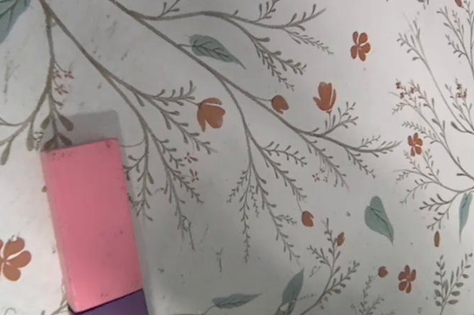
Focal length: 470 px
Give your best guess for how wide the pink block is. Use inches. 1.2 in
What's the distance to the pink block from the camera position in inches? 7.2 in
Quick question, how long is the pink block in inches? 2.3 in
